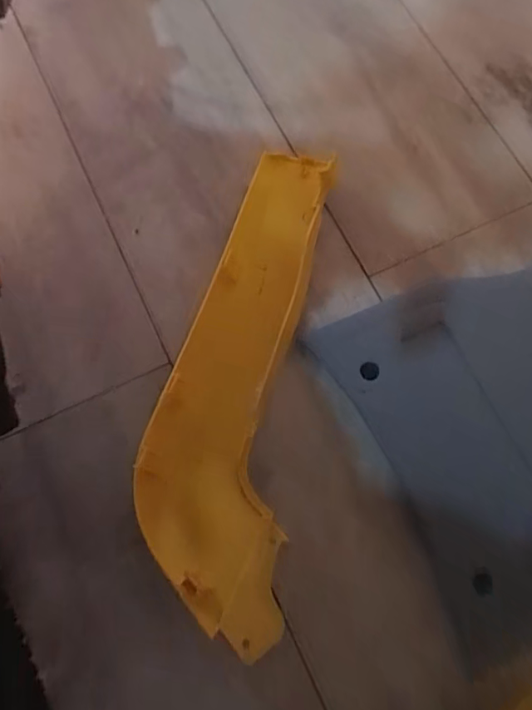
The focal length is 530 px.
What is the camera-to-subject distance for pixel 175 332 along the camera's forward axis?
48.4cm

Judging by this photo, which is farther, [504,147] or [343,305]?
[504,147]

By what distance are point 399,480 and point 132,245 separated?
1.060 feet

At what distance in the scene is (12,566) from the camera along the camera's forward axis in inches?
16.09

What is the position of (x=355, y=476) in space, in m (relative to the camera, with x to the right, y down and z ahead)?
(0.075, 0.102, 0.447)

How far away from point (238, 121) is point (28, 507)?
424mm

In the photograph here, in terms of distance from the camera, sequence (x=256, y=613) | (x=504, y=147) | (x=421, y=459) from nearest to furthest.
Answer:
(x=256, y=613)
(x=421, y=459)
(x=504, y=147)

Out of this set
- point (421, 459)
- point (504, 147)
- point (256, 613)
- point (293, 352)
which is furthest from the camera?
point (504, 147)

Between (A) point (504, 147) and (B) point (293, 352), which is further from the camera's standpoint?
(A) point (504, 147)

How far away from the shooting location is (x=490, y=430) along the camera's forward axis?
1.375 feet

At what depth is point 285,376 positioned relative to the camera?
0.474 metres

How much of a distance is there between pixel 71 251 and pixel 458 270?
0.364 meters

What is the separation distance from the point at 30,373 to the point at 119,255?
13.6 cm

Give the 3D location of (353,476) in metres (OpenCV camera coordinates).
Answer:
(0.074, 0.102, 0.447)

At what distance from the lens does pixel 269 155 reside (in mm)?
525

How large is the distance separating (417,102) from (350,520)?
0.428 metres

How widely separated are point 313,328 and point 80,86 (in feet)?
1.207

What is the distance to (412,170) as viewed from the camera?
1.757 ft

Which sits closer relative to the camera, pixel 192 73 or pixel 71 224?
pixel 71 224

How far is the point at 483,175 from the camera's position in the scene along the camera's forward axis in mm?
533

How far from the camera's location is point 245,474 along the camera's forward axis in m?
0.443

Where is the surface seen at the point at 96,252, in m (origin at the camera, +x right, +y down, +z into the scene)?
(-0.162, -0.098, 0.507)

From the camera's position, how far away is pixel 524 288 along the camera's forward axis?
0.476 metres
